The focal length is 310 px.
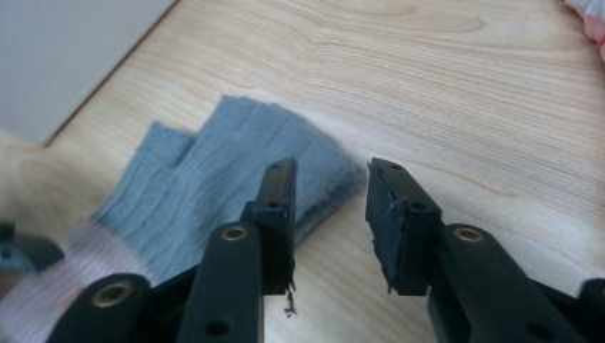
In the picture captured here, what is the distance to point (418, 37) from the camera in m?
0.187

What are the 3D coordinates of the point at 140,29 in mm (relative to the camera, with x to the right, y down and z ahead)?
(-133, -116, 253)

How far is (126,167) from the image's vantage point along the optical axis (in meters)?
0.189

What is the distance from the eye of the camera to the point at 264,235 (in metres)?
0.074

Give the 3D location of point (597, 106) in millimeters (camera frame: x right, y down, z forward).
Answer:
(137, -30, 144)

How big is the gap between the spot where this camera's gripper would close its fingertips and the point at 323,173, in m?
0.040

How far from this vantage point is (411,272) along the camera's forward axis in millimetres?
74

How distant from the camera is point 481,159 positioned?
14.7 centimetres

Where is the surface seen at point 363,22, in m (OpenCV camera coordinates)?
(0.040, -0.098, 0.204)

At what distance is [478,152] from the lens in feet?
0.489

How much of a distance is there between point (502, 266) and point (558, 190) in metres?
0.103

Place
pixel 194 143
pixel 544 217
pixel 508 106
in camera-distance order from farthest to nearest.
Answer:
pixel 194 143 > pixel 508 106 > pixel 544 217

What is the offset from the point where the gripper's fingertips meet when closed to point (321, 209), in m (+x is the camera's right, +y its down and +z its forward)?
(0.001, 0.012, 0.035)

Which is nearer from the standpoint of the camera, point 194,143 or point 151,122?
point 194,143

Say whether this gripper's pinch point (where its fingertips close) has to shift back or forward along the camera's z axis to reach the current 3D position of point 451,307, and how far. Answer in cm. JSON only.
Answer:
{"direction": "back", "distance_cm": 5.0}

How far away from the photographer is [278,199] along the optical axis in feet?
0.255

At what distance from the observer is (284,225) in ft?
0.243

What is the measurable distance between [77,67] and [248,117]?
150mm

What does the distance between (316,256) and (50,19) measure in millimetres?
230

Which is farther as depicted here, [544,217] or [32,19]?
[32,19]

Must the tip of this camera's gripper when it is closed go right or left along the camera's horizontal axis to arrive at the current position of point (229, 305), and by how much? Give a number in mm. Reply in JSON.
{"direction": "left", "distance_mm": 21}

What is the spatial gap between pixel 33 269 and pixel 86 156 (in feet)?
0.414

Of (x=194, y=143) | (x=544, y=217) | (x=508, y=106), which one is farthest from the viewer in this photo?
(x=194, y=143)

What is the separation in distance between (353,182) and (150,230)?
0.359 feet

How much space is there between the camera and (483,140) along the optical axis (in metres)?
0.151

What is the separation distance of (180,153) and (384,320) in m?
0.140

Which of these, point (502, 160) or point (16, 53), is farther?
point (16, 53)
